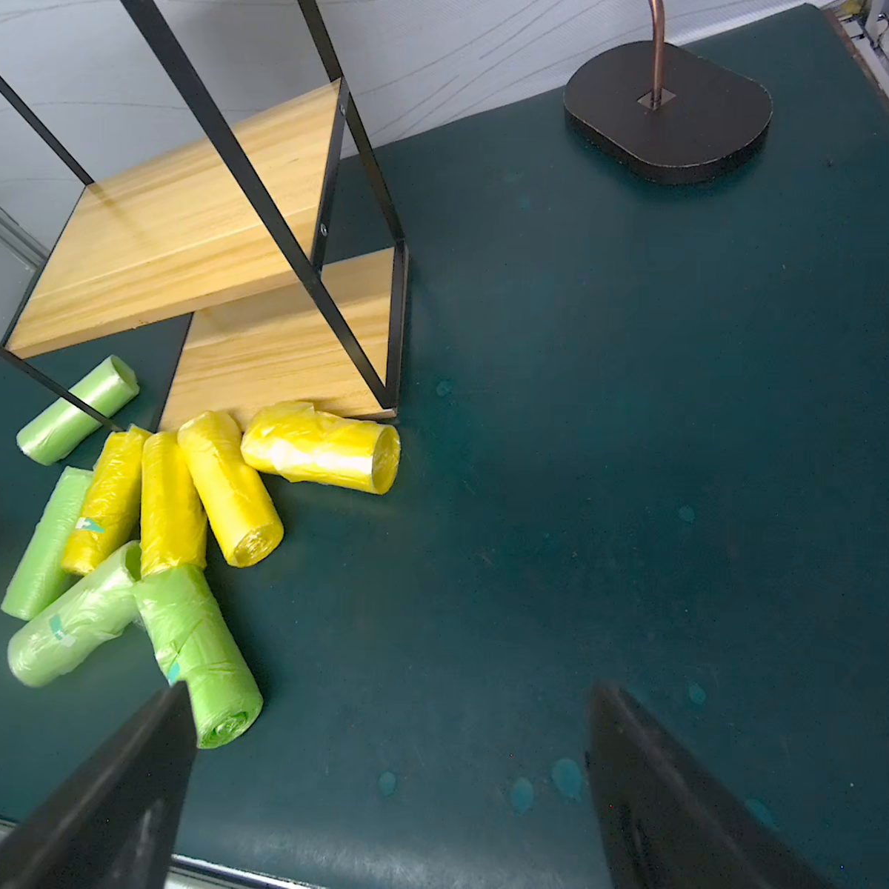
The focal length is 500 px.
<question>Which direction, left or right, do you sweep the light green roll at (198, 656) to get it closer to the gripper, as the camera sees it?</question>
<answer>right</answer>
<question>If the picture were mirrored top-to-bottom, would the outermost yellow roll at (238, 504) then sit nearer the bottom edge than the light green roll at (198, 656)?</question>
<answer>yes</answer>
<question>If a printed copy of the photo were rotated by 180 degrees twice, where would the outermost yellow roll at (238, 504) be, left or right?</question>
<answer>left</answer>
